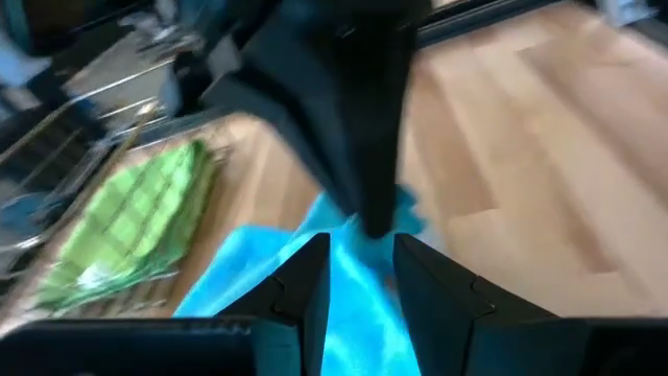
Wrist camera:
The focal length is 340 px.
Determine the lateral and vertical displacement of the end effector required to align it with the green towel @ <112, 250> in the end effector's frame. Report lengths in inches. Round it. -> 9 inches left and 4 inches down
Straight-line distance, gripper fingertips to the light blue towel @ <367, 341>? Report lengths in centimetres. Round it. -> ~12 centimetres
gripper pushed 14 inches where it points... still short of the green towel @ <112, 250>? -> No
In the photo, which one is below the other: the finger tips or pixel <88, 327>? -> Pixel <88, 327>
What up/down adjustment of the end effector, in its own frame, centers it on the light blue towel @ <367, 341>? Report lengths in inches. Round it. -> 4 inches down
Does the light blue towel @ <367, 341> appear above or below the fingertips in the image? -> Below
